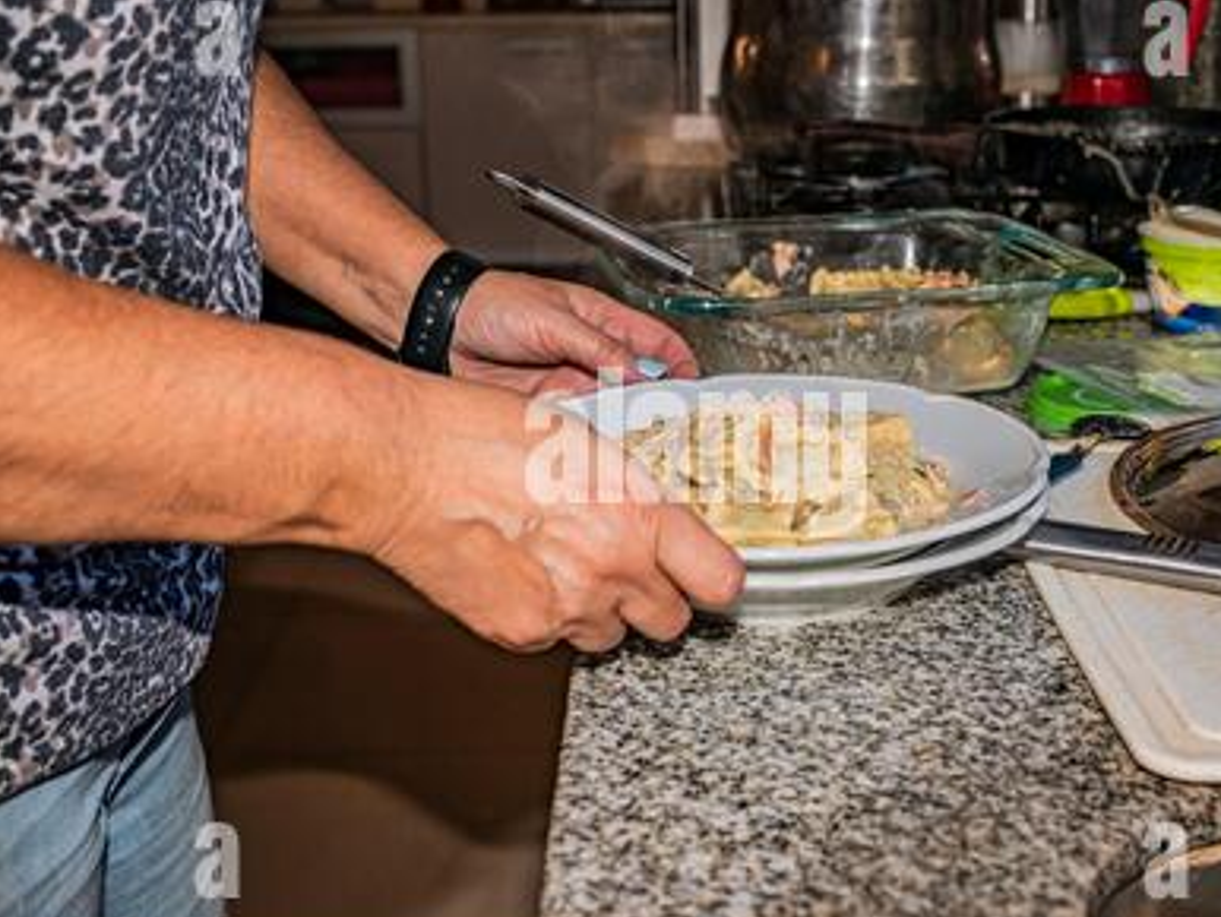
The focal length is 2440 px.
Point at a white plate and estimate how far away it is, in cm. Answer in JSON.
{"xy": [937, 431], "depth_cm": 125.6}
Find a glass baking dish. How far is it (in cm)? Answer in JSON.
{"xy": [874, 317], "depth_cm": 142.5}
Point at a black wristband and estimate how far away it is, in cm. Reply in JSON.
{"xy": [438, 311], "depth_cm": 134.9}
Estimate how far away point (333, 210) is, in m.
1.354
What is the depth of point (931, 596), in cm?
118.7
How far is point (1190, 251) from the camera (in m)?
1.607
